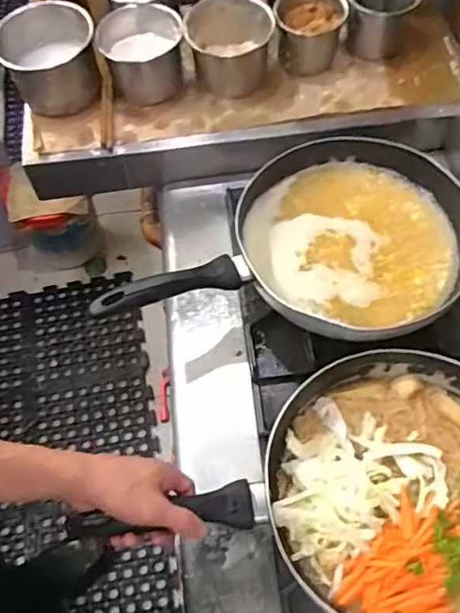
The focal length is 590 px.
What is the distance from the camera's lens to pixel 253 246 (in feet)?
2.427

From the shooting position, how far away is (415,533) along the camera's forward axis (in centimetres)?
57.4

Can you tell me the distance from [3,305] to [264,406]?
3.705 feet

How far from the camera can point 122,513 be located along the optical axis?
1.623 feet

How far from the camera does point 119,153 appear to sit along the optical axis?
0.825 m

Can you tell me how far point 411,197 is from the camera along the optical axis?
0.761 meters

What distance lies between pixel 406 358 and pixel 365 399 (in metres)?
0.064

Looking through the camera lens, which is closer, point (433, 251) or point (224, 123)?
point (433, 251)

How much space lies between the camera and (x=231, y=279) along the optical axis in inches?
25.95

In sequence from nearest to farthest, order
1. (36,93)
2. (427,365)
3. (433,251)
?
(427,365)
(433,251)
(36,93)

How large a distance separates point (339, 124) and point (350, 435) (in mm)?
455

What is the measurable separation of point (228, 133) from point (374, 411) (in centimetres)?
43.5

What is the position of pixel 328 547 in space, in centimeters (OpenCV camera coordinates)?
(9.6, 23.5, 57.5)

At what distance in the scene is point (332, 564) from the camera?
0.570 metres

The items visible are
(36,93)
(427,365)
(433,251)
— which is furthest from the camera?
(36,93)

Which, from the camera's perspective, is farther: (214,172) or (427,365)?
(214,172)

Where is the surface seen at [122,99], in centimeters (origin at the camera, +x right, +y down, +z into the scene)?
(-15.9, -30.5, 85.7)

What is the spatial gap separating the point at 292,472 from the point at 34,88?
24.02 inches

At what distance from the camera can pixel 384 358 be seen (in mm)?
635

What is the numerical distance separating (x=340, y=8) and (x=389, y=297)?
0.438 m

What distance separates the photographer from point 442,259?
28.29 inches

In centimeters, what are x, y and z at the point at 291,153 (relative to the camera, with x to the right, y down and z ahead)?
(8.0, -20.2, 77.2)

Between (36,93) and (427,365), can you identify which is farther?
(36,93)
